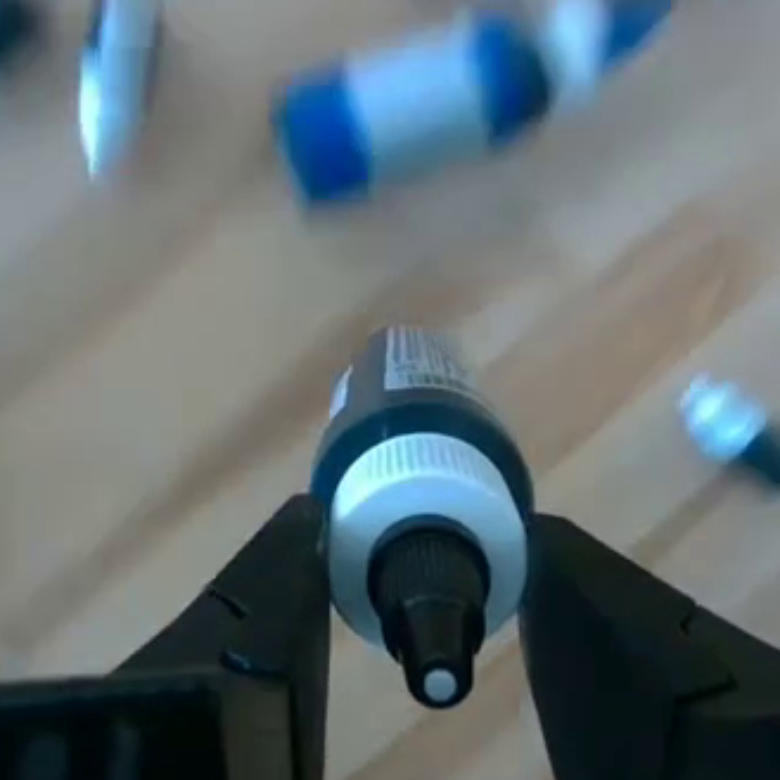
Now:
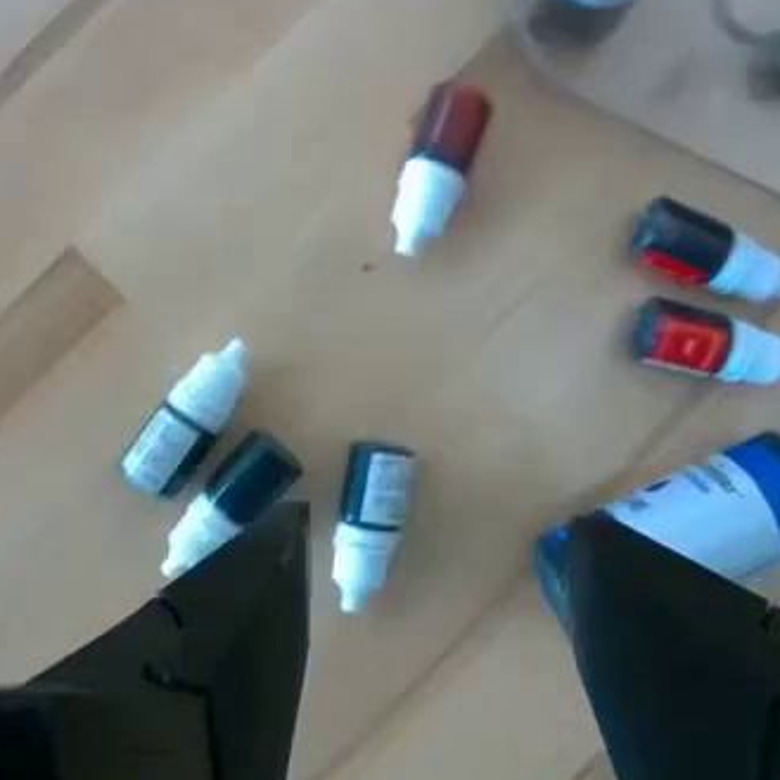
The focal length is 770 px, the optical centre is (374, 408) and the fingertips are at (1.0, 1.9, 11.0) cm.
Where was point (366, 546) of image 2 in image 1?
[109, 94]
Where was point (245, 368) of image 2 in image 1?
out of view
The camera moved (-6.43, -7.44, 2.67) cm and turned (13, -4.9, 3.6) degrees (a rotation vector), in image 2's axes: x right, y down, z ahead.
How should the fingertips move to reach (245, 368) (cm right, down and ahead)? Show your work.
Match in image 1: out of view, so can't triangulate
Depth ~ 22.7 cm
Right of the camera = (x - centre x) * depth / focal length = (245 - 374) * 22.7 / 770 = -3.8 cm
Down from the camera = (y - centre y) * depth / focal length = (368 - 408) * 22.7 / 770 = -1.2 cm
From the fingertips = (right, down, depth) - fingertips = (-3.8, -1.2, 22.7) - (1.0, 1.9, 11.0) = (-4.8, -3.1, 11.7) cm
Between the fingers? no
